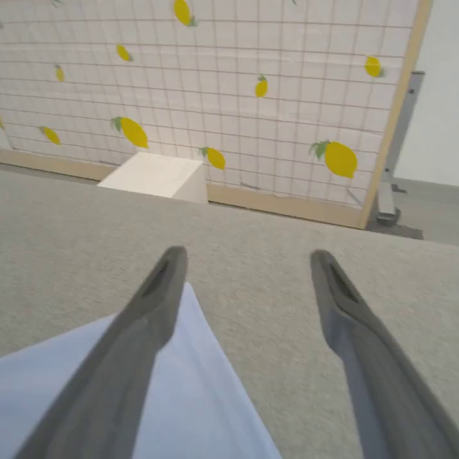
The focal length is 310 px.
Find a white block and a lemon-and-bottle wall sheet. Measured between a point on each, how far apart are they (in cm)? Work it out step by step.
White block: pixel (155, 174), depth ≈ 86.7 cm
Lemon-and-bottle wall sheet: pixel (243, 85), depth ≈ 73.8 cm
Gap across the image ≈ 30.6 cm
Depth gap = 86.7 - 73.8 = 12.9 cm
Straight-line distance = sqrt(gap across the image^2 + depth gap^2) = sqrt(30.6^2 + 12.9^2) = 33.2 cm
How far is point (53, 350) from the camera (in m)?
0.218
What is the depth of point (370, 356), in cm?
7.1
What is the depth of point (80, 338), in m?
0.226
